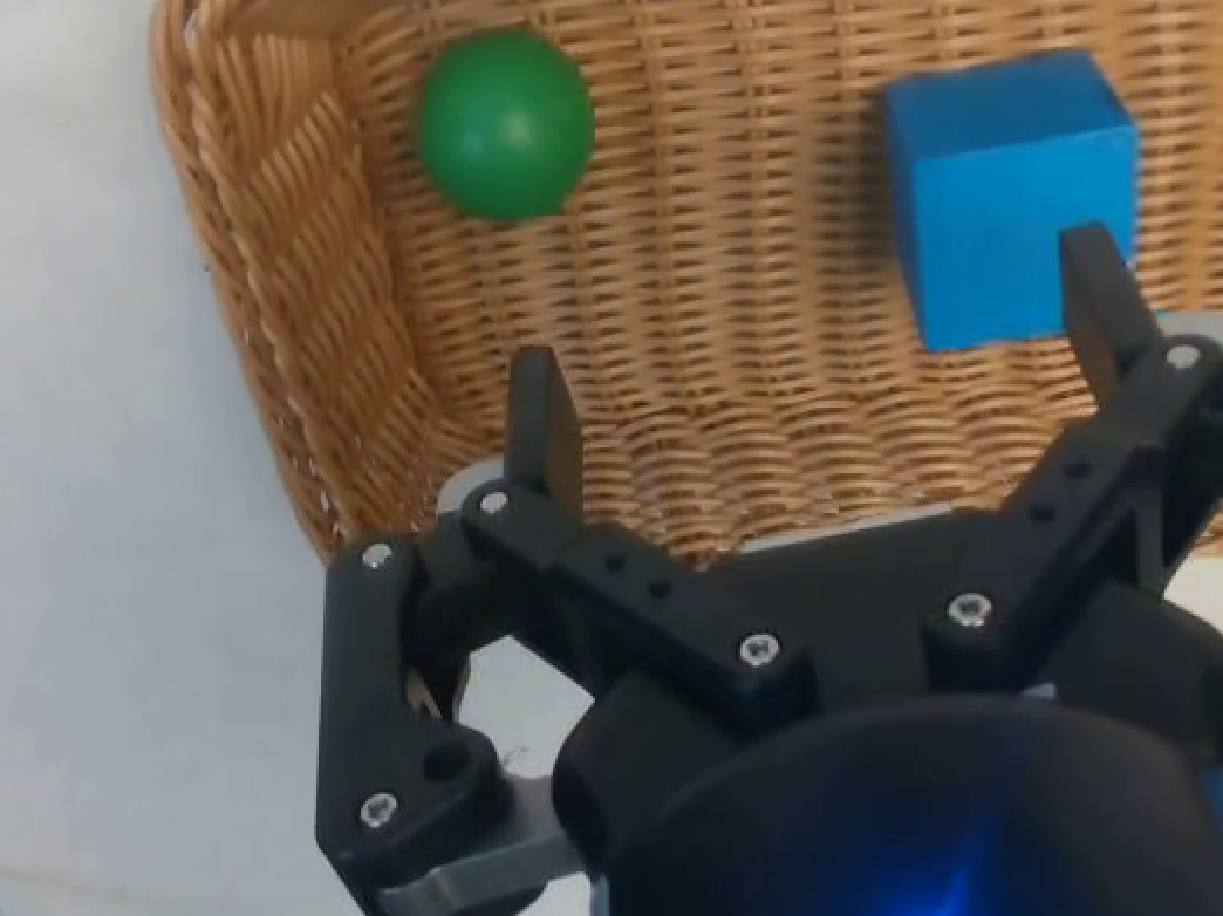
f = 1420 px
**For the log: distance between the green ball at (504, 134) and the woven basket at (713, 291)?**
Approx. 0.087 meters

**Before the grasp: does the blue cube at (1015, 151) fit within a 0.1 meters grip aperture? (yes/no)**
Yes

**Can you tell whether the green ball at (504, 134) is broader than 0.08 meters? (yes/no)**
No

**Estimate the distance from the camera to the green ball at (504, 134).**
Approx. 0.333 meters

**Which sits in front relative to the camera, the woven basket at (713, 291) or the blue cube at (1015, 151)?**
The blue cube

